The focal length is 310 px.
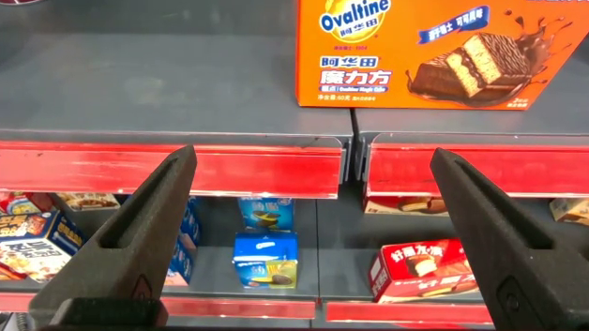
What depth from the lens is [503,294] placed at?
0.268ft

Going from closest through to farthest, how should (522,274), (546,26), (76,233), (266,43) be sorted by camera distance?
(522,274) < (546,26) < (266,43) < (76,233)

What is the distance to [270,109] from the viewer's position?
237 mm

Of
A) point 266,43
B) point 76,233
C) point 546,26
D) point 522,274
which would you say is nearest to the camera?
point 522,274

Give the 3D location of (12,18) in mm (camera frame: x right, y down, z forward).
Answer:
(-303, -159, 327)

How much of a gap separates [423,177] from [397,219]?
414 millimetres

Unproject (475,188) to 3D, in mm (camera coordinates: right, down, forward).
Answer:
(58, 7, 97)

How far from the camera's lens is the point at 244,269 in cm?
47.6

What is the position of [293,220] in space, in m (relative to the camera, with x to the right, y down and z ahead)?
(-0.004, 0.101, 0.562)

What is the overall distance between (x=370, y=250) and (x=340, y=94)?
426 millimetres

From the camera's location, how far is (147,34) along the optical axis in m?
0.307

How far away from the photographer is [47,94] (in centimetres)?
25.9

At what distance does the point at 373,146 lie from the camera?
8.39 inches

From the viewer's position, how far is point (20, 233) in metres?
0.445

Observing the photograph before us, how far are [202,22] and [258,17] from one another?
0.194ft

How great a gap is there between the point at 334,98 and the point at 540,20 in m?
0.129

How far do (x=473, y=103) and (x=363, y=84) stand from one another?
85mm

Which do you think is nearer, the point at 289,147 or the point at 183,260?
the point at 289,147

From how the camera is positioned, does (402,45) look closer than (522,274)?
No

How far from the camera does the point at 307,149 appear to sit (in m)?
0.218

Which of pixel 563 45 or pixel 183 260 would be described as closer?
pixel 563 45

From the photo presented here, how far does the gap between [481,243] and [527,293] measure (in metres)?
0.020

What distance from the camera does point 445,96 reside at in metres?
0.222
